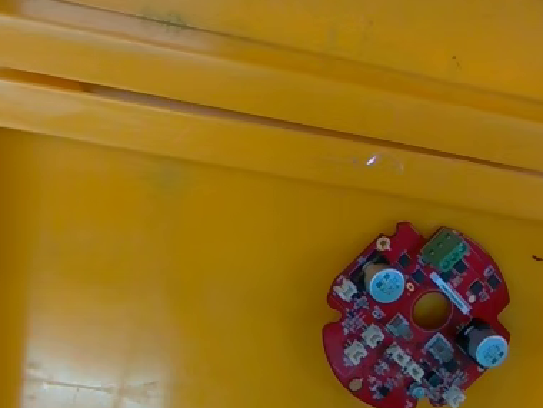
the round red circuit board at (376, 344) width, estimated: 9.1cm
